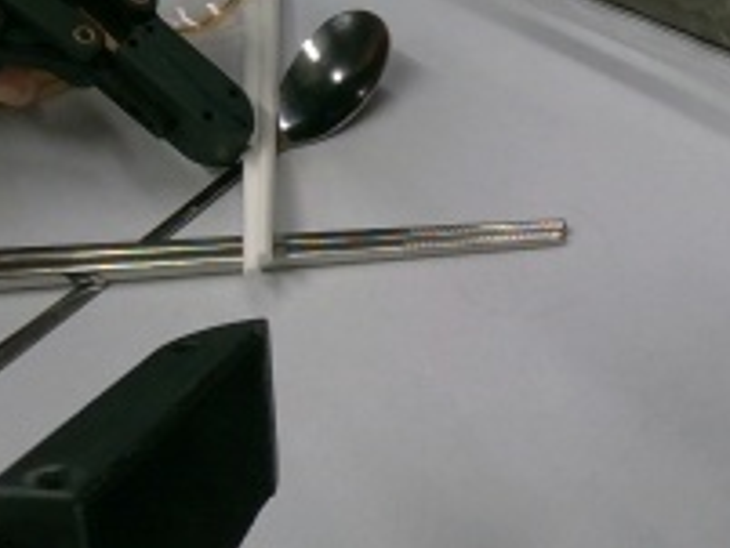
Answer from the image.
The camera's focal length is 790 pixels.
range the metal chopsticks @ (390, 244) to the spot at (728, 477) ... 10.4cm
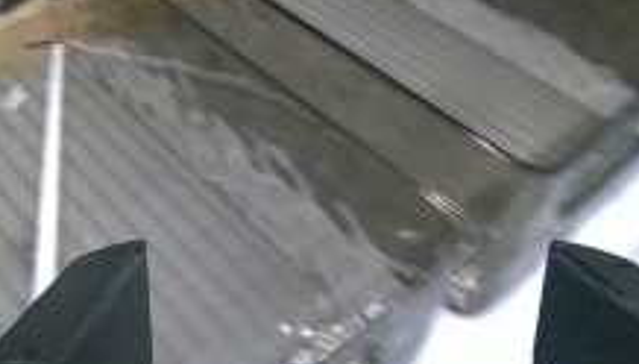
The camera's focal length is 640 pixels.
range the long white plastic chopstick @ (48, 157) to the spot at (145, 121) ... 4.6cm
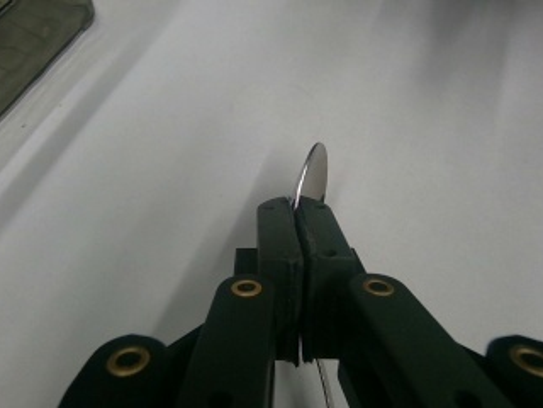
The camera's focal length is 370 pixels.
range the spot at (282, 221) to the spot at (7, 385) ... 9.4cm
